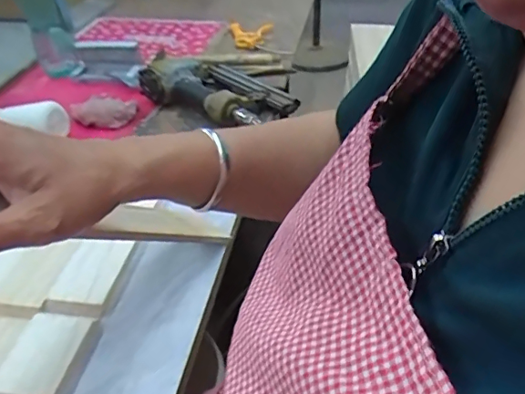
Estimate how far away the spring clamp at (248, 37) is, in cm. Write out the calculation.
Opposite edges: (229, 27), (273, 28)
Physical span ≈ 9.7 cm
Span in the image = √((273 - 229)² + (28 - 27)²) = 44 px
Focal length ≈ 510 px
Distance = focal length · physical span / span in the image = 510 · 9.7 / 44 = 112.4 cm
